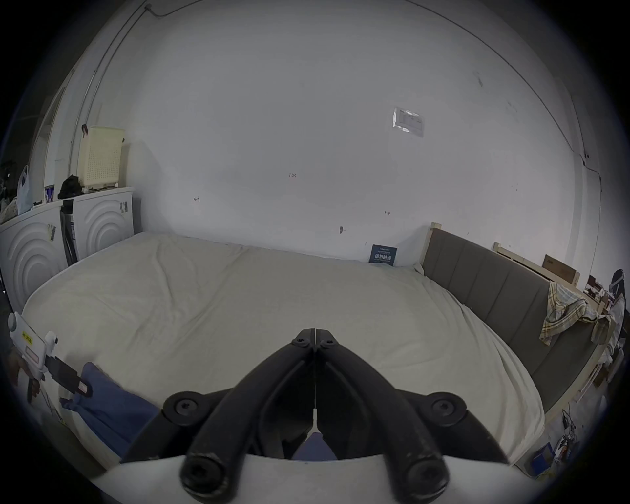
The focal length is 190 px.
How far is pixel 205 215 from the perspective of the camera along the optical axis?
43.34 inches

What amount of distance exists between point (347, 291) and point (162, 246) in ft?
3.33

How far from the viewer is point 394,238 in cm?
115.5

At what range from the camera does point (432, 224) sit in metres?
1.07

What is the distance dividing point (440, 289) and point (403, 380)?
64.0cm

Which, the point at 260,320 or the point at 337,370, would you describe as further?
the point at 260,320

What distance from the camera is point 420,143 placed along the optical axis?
95.6cm

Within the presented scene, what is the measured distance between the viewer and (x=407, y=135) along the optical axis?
0.94 metres

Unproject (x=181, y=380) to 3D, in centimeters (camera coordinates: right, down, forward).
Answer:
(-28.0, 26.9, 26.2)

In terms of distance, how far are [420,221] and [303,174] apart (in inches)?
32.38

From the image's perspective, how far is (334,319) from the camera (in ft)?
1.86

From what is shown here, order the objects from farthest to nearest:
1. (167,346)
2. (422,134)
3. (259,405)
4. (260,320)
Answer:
(422,134)
(260,320)
(167,346)
(259,405)

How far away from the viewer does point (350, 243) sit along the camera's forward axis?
1165 millimetres

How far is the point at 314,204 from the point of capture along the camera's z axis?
1.09m

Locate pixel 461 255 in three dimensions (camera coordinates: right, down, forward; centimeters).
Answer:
(72.7, 1.3, 74.1)

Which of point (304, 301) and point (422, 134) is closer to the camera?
point (304, 301)

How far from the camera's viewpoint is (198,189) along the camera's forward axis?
3.436 ft

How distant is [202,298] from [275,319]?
0.26 meters

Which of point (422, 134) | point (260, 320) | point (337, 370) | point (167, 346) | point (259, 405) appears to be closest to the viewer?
point (259, 405)

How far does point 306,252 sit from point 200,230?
755mm

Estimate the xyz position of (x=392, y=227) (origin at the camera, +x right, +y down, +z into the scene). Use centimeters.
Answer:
(50.0, -15.9, 113.4)

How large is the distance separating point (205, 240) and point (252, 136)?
71.9 cm

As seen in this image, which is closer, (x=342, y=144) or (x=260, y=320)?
(x=260, y=320)
